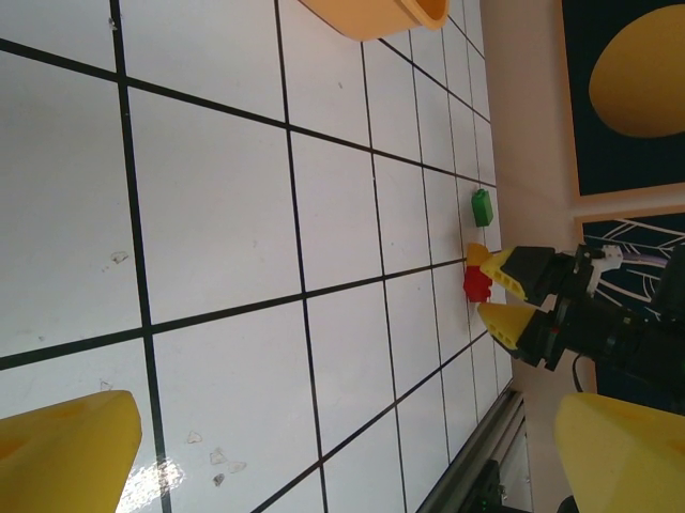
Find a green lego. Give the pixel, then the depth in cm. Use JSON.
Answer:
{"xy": [482, 206], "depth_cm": 54.3}

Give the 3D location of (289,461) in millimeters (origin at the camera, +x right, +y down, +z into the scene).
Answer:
(-28, 110, 229)

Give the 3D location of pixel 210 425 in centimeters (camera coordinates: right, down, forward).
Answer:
(-5.8, 7.5, 18.9)

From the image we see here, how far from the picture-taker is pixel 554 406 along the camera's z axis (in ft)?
2.25

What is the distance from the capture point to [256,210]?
0.729ft

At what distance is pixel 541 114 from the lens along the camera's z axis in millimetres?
666

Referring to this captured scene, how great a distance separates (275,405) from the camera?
0.22 metres

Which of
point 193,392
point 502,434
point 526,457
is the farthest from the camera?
point 526,457

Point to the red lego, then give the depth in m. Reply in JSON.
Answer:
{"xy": [475, 283], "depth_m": 0.499}

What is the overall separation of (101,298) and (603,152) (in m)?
0.69

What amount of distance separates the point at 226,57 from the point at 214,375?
0.512ft

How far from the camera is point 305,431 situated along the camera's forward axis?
0.794 feet

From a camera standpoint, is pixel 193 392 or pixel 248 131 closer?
pixel 193 392

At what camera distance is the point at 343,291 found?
285 mm

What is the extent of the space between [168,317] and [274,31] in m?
0.17

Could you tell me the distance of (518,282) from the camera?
40.0cm

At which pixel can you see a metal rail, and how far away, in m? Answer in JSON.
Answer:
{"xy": [471, 470], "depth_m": 0.458}

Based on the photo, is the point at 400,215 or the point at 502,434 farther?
the point at 502,434

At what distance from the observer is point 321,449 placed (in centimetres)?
25.3

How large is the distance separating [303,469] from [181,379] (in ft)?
0.33
